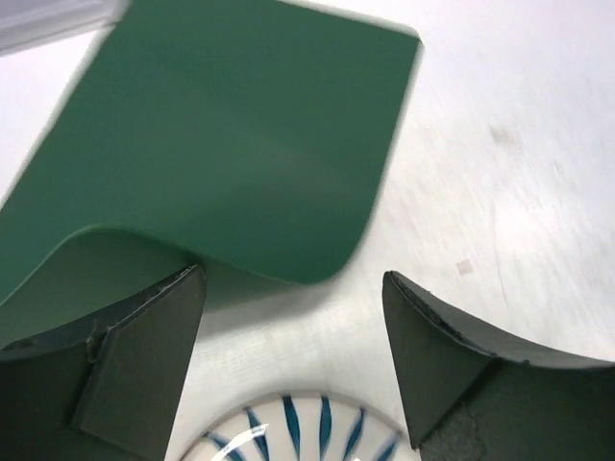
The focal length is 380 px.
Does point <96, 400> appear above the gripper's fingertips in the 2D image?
no
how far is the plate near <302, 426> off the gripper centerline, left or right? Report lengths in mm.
3 mm to the right
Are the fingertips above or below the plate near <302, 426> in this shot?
above
